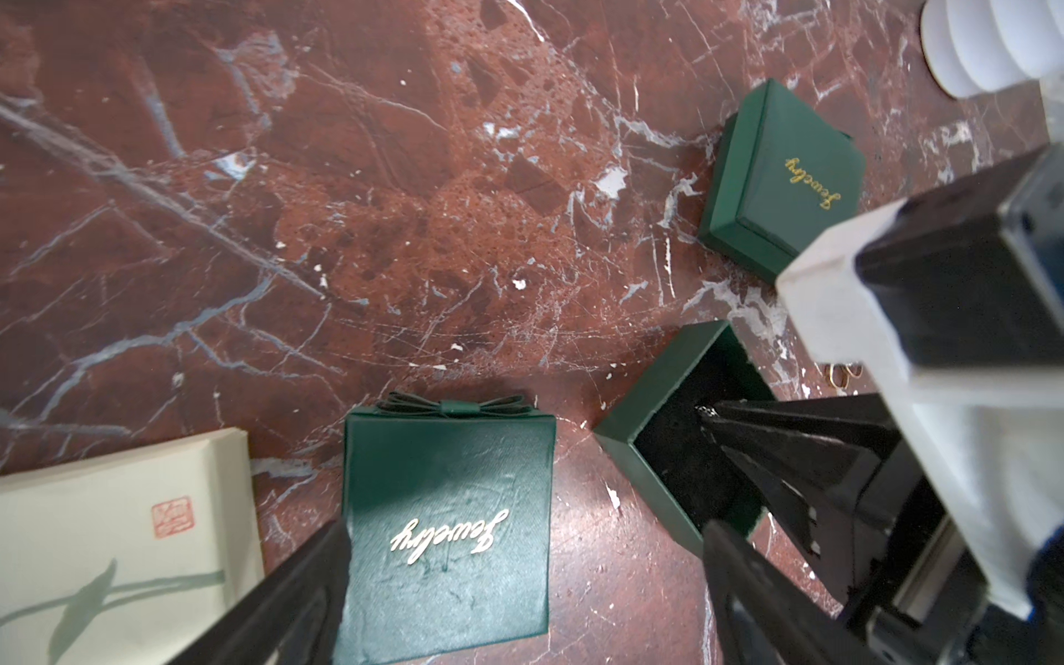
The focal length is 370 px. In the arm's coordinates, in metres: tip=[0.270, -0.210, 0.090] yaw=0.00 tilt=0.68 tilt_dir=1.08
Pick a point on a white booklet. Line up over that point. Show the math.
White booklet: at (131, 555)
Spot straight below the gripper: (477, 483)
Error right in the image ≈ -0.099 m
Error up in the image ≈ -0.006 m
Image right, in the arm's axes = (cos(yaw), sin(yaw)) = (cos(0.00), sin(0.00)) = (1.000, 0.000)
Image up, in the arm's axes = (-sin(yaw), cos(yaw)) = (0.000, 1.000)
Move = error right * image right + error up * image up = -0.099 * (1.000, 0.000) + (-0.006) * (0.000, 1.000) = (-0.099, -0.006) m
New position = tip + move = (0.270, -0.210) + (-0.099, -0.006) = (0.171, -0.216) m
Distance to move = sqrt((-0.099)^2 + (-0.006)^2) = 0.099 m
Lined up to begin with (within 0.02 m)? 0.099 >= 0.02, so no
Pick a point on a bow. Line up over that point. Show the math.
Bow: at (404, 405)
Spot straight below the gripper: (477, 483)
Error right in the image ≈ -0.029 m
Error up in the image ≈ 0.029 m
Image right, in the arm's axes = (cos(yaw), sin(yaw)) = (cos(0.00), sin(0.00)) = (1.000, 0.000)
Image up, in the arm's axes = (-sin(yaw), cos(yaw)) = (0.000, 1.000)
Move = error right * image right + error up * image up = -0.029 * (1.000, 0.000) + 0.029 * (0.000, 1.000) = (-0.029, 0.029) m
New position = tip + move = (0.270, -0.210) + (-0.029, 0.029) = (0.241, -0.181) m
Distance to move = sqrt((-0.029)^2 + 0.029^2) = 0.041 m
Lined up to begin with (within 0.02 m)? 0.041 >= 0.02, so no
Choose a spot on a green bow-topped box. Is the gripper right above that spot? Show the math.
Green bow-topped box: at (788, 172)
Spot straight below the gripper: (477, 483)
Error right in the image ≈ 0.162 m
Error up in the image ≈ 0.142 m
Image right, in the arm's axes = (cos(yaw), sin(yaw)) = (cos(0.00), sin(0.00)) = (1.000, 0.000)
Image up, in the arm's axes = (-sin(yaw), cos(yaw)) = (0.000, 1.000)
Move = error right * image right + error up * image up = 0.162 * (1.000, 0.000) + 0.142 * (0.000, 1.000) = (0.162, 0.142) m
New position = tip + move = (0.270, -0.210) + (0.162, 0.142) = (0.432, -0.068) m
Distance to move = sqrt(0.162^2 + 0.142^2) = 0.215 m
Lined up (within 0.02 m)? 0.215 >= 0.02, so no
